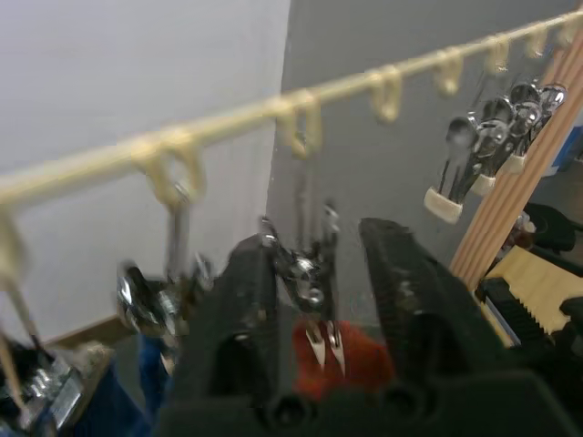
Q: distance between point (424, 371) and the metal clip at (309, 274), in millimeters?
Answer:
43 millimeters or so.
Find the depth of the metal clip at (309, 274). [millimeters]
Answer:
103 millimeters.
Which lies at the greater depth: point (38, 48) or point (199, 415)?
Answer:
Point (38, 48), by depth.
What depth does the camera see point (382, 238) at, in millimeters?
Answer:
I'd say 91 millimeters.
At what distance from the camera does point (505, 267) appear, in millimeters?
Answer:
Depth: 476 millimeters.
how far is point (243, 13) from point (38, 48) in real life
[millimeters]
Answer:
It comes to 427 millimeters.
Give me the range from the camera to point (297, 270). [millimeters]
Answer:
Roughly 101 millimeters from the viewpoint.
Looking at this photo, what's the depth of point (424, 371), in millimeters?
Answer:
Close to 68 millimeters.
